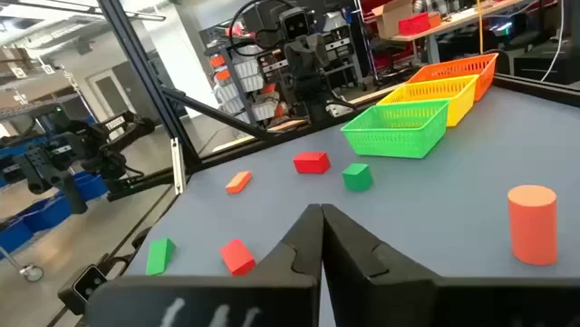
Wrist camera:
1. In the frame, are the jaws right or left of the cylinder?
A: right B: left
B: left
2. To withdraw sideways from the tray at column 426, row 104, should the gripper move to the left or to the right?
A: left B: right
A: left
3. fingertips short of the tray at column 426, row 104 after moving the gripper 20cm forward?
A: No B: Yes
B: Yes
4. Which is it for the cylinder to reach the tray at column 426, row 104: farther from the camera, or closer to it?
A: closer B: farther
B: farther
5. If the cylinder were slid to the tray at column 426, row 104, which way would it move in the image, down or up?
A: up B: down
A: up
